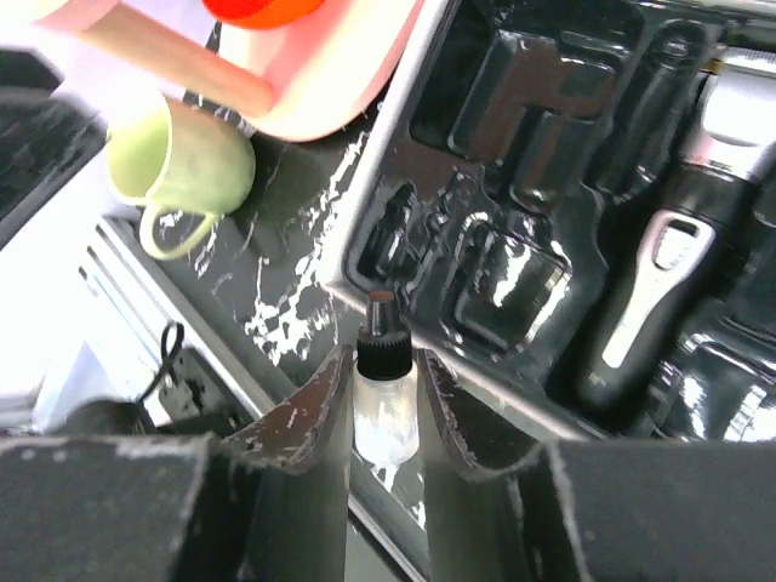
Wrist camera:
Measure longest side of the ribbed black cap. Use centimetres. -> 2.6 cm
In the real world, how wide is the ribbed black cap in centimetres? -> 1.5 cm
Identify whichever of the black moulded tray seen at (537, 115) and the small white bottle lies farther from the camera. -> the black moulded tray
